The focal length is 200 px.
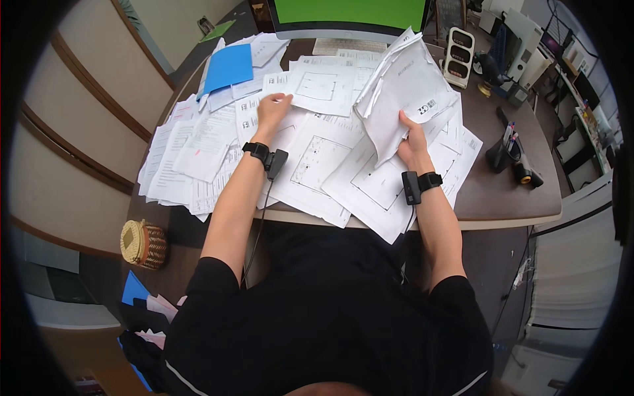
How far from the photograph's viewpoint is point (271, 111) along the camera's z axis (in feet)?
1.432

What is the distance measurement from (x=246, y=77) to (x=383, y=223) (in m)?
0.638

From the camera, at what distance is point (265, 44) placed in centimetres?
66.4

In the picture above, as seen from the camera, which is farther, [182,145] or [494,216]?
[182,145]

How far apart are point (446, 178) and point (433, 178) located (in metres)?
0.094

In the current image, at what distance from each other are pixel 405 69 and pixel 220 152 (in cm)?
51.2

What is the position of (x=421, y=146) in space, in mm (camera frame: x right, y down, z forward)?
(227, -102, 396)

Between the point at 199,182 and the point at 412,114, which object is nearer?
the point at 412,114

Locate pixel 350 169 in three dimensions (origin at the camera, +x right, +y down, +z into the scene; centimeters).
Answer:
(7.6, -5.5, 46.5)

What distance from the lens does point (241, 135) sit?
52.3 cm

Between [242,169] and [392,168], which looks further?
[392,168]

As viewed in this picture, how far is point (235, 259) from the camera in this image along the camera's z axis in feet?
0.995

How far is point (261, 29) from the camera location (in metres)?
1.576

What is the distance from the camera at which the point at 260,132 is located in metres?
0.415

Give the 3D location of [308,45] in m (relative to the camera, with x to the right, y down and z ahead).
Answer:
(-0.039, -0.572, 0.629)

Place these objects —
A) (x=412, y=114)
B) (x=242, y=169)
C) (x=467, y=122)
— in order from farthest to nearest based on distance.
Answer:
1. (x=467, y=122)
2. (x=412, y=114)
3. (x=242, y=169)

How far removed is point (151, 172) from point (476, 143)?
103.2 centimetres

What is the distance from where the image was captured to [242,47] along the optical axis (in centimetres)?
67.3

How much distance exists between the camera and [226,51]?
26.10 inches

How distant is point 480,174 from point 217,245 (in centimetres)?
65.1

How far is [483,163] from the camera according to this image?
440 mm

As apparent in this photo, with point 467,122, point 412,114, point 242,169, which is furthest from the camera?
point 467,122

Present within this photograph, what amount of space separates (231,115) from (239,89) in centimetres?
11.3
